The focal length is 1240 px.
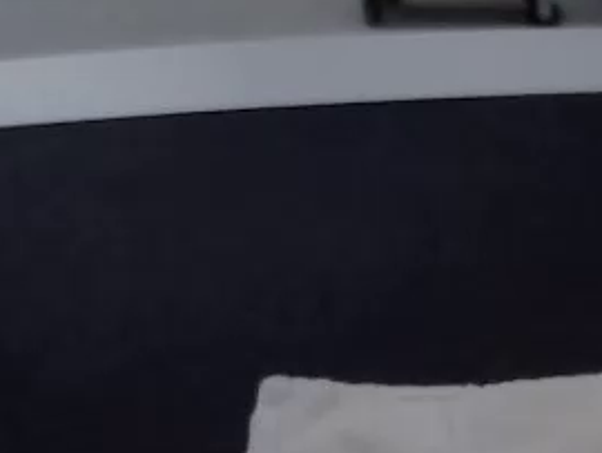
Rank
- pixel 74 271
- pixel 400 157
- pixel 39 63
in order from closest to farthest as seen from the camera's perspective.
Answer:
pixel 74 271
pixel 400 157
pixel 39 63

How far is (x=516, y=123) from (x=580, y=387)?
360mm

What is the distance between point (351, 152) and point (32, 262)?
0.24 meters

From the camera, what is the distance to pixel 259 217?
0.72 meters

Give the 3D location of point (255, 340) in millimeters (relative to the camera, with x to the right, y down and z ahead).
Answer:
(-22, 54, 583)

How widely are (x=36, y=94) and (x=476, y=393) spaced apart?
569 mm

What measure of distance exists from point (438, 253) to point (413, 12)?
148.43 inches

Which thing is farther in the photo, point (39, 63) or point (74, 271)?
point (39, 63)

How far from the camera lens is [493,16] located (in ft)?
13.97

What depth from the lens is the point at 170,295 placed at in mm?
633

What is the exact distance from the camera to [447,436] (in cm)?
50.1

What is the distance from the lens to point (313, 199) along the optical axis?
0.74 meters

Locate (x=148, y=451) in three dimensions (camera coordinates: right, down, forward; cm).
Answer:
(-6.3, 9.3, 50.0)

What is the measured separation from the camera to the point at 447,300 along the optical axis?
24.14 inches

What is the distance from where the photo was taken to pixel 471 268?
64.8 centimetres

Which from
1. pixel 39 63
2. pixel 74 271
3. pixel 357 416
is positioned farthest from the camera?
pixel 39 63

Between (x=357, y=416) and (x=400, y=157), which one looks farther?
(x=400, y=157)

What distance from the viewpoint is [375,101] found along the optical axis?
0.91m

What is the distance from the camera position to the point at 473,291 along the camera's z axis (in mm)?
622

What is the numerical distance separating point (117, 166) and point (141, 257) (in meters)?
0.15

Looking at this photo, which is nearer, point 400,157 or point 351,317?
point 351,317

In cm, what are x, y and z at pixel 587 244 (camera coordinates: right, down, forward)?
(15.9, 0.9, 66.9)

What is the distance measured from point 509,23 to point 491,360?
12.356 ft
